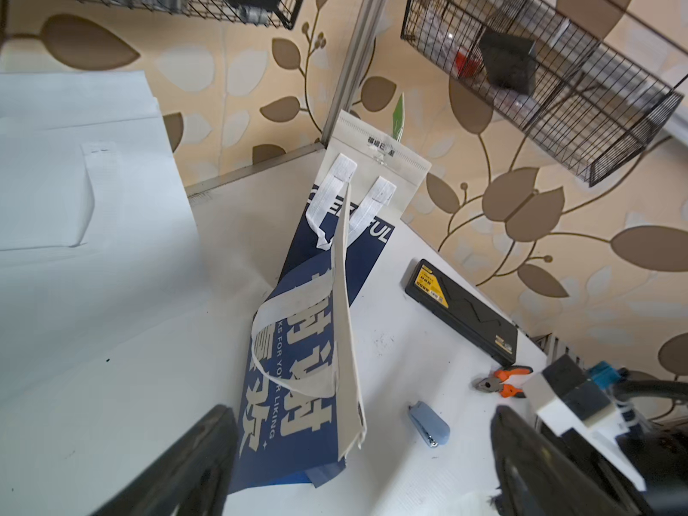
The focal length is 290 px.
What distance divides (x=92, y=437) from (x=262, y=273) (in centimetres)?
25.7

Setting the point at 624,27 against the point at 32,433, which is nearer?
the point at 32,433

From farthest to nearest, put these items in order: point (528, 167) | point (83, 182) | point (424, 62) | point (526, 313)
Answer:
point (526, 313)
point (424, 62)
point (528, 167)
point (83, 182)

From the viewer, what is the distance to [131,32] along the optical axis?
0.35 m

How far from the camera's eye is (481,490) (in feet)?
1.33

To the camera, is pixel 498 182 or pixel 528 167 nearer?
pixel 528 167

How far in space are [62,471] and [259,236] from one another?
0.34m

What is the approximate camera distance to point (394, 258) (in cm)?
60.9

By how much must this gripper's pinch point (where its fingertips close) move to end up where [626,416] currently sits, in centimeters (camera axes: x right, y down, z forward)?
(22.5, 7.1, 12.5)

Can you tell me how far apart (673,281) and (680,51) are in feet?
1.14

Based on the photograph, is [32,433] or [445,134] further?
[445,134]

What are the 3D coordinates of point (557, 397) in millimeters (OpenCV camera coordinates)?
(167, 102, 214)

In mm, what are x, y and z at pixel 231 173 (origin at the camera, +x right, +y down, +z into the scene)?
(-223, -158, 594)

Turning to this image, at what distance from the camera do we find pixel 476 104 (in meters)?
0.55

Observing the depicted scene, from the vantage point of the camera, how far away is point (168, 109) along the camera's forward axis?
0.43m

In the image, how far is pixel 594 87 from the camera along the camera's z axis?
0.41 m

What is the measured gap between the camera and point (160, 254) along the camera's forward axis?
0.34 metres

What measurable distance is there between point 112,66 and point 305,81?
335mm

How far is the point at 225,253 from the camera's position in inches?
18.92

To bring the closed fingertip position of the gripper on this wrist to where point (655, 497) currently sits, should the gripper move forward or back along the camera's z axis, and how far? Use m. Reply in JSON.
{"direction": "forward", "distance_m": 0.105}

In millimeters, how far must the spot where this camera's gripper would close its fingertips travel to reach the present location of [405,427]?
384

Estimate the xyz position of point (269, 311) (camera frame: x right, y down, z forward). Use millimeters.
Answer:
(-79, 54, 319)

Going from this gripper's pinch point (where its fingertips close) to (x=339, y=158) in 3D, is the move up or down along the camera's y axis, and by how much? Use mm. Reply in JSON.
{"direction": "up", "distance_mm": 164}

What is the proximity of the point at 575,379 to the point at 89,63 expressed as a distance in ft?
1.83

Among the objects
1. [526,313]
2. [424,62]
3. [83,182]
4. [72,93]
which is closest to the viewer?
[72,93]

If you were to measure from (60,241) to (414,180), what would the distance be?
0.35m

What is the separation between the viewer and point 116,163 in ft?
0.94
